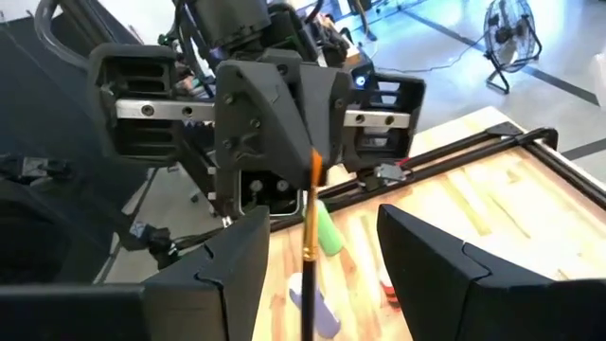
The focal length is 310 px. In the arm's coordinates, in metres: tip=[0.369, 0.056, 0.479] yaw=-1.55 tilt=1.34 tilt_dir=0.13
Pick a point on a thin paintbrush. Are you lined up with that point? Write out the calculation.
Thin paintbrush: at (310, 223)
Going straight down, the gripper lands: below the image
Offset right in the image ≈ -0.009 m
Offset up in the image ≈ 0.003 m
Image right, in the arm's axes = (cos(yaw), sin(yaw)) = (cos(-1.55), sin(-1.55)) = (0.021, -1.000)
Image up, in the arm's axes = (-sin(yaw), cos(yaw)) = (1.000, 0.021)
Move = offset right × image right + offset up × image up = -0.009 × (0.021, -1.000) + 0.003 × (1.000, 0.021) = (0.003, 0.009) m
Target = tip + move = (0.369, 0.056) + (0.003, 0.009) = (0.372, 0.065) m
Length of the move = √(0.003² + 0.009²) = 0.009 m
Lined up (within 0.02 m)? 0.009 < 0.02, so yes
